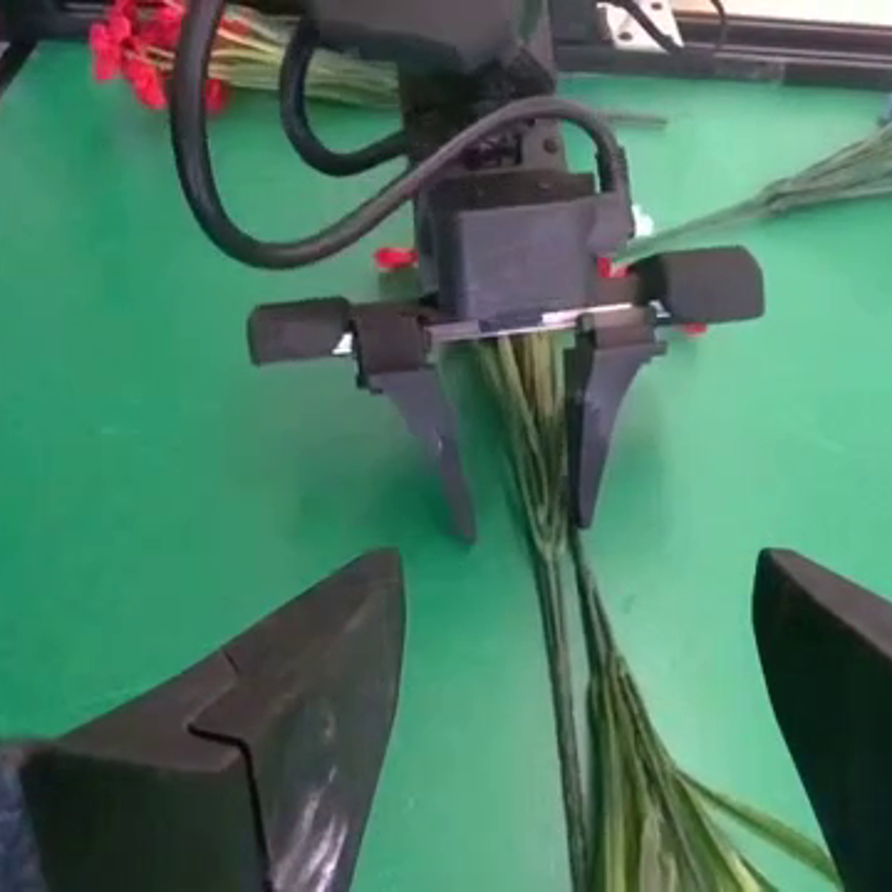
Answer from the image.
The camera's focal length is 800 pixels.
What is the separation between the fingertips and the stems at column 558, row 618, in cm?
19.7 centimetres

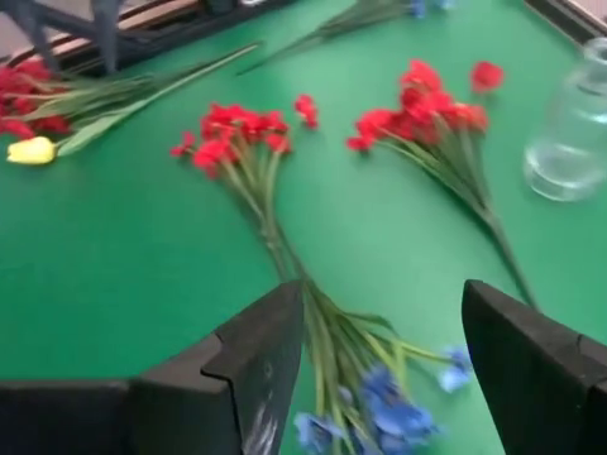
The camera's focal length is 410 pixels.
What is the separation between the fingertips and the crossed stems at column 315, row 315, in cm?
22.9 centimetres

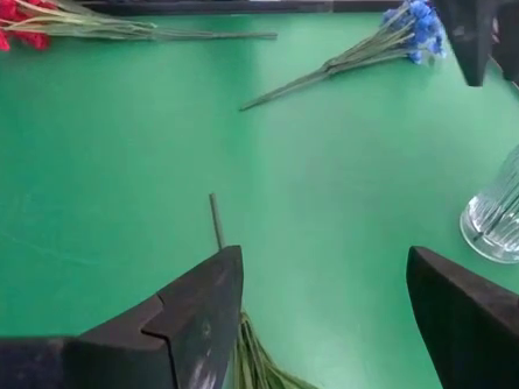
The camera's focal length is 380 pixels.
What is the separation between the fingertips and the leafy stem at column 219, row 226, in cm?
22.0 centimetres

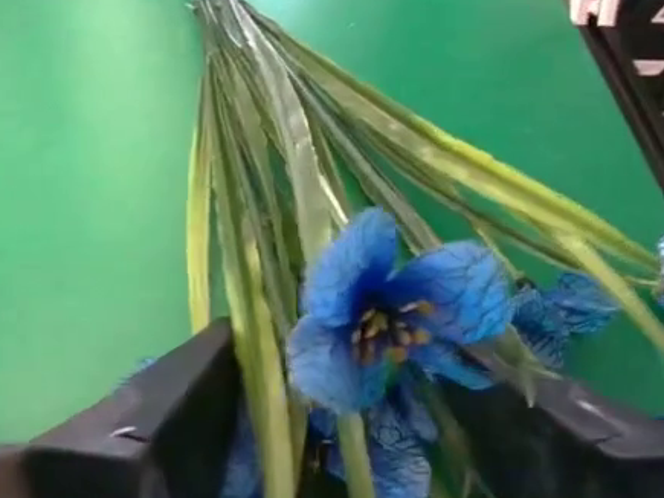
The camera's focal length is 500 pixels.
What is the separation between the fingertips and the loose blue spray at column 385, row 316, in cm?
3.0 centimetres

